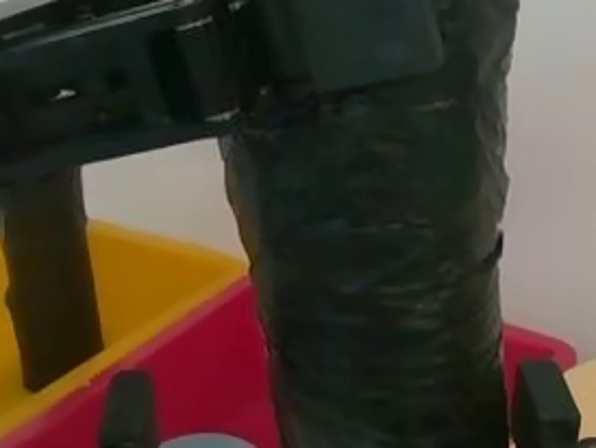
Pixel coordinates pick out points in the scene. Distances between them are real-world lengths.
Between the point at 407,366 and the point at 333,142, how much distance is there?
0.131ft

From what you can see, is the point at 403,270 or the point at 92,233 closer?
the point at 403,270

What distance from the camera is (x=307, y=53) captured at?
0.389ft

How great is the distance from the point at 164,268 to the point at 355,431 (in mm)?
379

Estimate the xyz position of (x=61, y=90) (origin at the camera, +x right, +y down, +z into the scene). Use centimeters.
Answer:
(-3.4, -1.9, 12.3)

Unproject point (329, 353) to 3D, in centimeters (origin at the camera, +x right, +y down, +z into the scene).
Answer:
(0.5, 2.1, 14.1)

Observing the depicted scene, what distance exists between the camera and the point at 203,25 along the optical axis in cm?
11.6

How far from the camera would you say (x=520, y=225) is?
1.527 feet

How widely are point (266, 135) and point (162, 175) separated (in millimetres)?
459

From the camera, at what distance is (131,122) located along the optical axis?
0.404 feet

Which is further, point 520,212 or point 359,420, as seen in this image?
point 520,212

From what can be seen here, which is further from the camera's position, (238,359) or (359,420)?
(238,359)

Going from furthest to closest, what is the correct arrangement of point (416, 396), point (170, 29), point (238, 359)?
point (238, 359) > point (416, 396) > point (170, 29)

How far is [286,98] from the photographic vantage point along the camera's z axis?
123 millimetres

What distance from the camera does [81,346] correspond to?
47.0 cm

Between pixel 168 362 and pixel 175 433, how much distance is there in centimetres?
4.0

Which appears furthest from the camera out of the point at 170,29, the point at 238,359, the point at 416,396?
the point at 238,359

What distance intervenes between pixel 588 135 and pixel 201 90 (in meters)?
0.351

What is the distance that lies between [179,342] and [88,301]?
75mm

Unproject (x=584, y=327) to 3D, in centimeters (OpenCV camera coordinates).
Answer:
(15.5, 5.6, 46.4)

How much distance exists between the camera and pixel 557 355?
39.8 cm

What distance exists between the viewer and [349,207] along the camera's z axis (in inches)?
5.05

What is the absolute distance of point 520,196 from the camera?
1.511 feet
